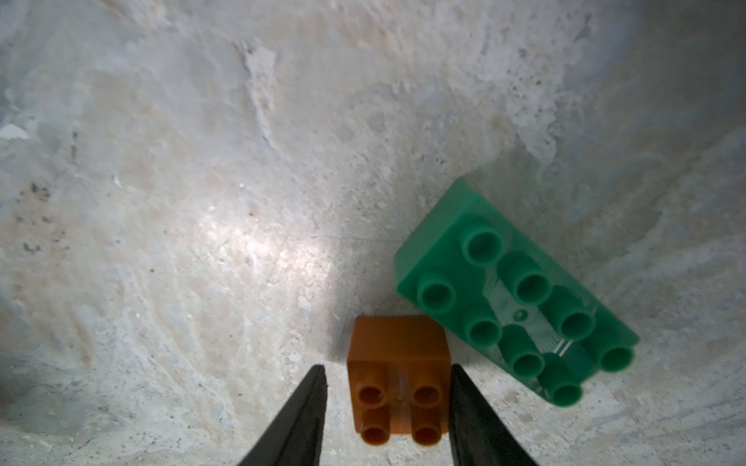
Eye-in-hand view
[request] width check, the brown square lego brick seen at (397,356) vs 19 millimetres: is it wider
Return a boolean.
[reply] true
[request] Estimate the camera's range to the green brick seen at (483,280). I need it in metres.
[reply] around 0.067 metres
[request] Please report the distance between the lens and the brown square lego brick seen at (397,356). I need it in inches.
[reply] around 3.0 inches
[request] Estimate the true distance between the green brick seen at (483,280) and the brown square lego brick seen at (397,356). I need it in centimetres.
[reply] around 3.3 centimetres
